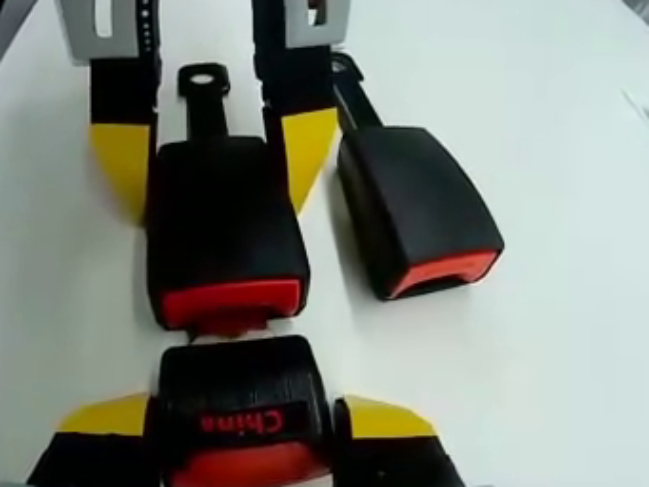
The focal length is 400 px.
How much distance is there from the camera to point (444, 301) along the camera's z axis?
0.542 feet

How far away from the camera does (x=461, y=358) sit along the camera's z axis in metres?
0.154

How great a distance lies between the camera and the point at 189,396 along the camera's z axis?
106 mm

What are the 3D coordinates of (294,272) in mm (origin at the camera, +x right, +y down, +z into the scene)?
(-9, 9, 122)

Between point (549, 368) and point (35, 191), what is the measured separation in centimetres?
25.1

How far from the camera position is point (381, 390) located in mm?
139

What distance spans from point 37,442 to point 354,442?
104 millimetres

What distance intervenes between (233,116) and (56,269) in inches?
4.42

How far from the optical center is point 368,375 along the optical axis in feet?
0.463

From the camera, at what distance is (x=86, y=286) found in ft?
0.436

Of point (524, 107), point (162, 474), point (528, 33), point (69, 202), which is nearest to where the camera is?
point (162, 474)

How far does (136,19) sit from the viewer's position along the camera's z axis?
0.324ft

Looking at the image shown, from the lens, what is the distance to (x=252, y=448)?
0.324ft

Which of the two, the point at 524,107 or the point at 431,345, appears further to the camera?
the point at 524,107

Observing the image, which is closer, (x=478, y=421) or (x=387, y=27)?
(x=478, y=421)

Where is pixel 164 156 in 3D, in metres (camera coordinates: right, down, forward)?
(-0.059, -0.033, 0.141)

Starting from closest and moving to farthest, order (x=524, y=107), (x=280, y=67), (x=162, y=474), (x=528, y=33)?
(x=162, y=474) < (x=280, y=67) < (x=524, y=107) < (x=528, y=33)

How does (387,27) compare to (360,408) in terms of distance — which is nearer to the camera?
(360,408)

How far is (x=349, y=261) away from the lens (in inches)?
6.41

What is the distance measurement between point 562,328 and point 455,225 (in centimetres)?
9.2

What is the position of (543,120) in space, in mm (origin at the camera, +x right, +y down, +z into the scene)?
(160, -82, 247)

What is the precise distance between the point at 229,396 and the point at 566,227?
0.203 metres

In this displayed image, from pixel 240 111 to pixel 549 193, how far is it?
0.183 metres
